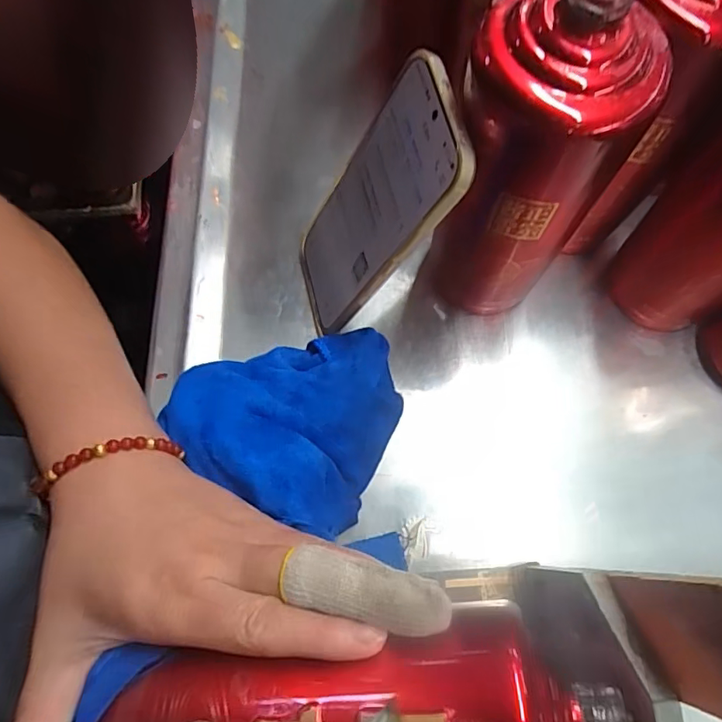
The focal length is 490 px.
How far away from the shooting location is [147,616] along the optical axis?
0.615 feet

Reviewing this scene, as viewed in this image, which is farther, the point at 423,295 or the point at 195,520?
the point at 423,295

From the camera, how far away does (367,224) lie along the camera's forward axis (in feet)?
1.053

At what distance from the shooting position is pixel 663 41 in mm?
206

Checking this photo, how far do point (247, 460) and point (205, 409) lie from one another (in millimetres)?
44

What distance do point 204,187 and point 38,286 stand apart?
0.456 feet

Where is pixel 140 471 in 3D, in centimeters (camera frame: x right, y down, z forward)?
(-10.4, 5.4, 24.3)

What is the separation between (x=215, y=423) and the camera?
0.280m

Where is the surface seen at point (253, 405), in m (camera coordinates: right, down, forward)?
(-0.059, 0.027, 0.284)

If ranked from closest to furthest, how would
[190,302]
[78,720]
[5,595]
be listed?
[78,720]
[5,595]
[190,302]

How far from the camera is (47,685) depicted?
0.629 ft

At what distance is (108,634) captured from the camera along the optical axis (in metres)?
0.197

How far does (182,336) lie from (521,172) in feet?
0.763

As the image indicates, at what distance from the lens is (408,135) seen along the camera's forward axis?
250mm

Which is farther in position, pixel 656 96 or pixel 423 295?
pixel 423 295

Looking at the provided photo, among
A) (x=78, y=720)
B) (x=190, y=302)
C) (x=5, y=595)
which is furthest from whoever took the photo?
(x=190, y=302)

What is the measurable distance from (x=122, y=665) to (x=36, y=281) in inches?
8.31

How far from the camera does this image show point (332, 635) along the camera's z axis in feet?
0.558

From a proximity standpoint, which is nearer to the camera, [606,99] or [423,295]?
[606,99]

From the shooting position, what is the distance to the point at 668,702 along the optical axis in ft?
0.494

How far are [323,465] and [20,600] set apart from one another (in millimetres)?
143

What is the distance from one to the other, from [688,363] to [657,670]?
0.239m

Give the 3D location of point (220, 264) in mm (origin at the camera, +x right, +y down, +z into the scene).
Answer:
(-95, -65, 358)
